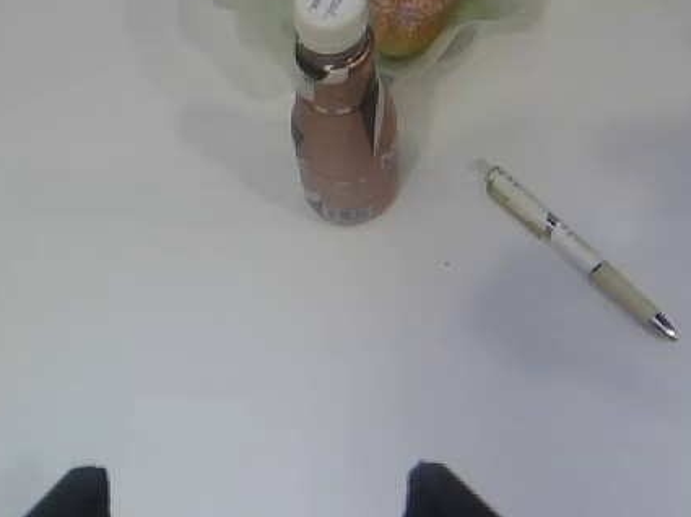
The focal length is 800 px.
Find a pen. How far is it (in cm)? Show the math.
Location: (504, 191)
Opposite edges: (475, 163), (673, 339)
Span in pixels = sqrt((673 - 475)^2 + (339 - 163)^2) = 265 px
True span: about 14.9 cm
Distance = focal length * true span / span in pixels = 800 * 14.9 / 265 = 45.0 cm
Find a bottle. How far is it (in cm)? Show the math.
Location: (345, 122)
Opposite edges: (296, 99), (391, 99)
Span in pixels = 391 - 296 = 95 px
True span: about 5.0 cm
Distance = focal length * true span / span in pixels = 800 * 5.0 / 95 = 42.1 cm
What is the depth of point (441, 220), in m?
0.481
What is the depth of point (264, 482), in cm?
44.7
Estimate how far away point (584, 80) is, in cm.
49.6
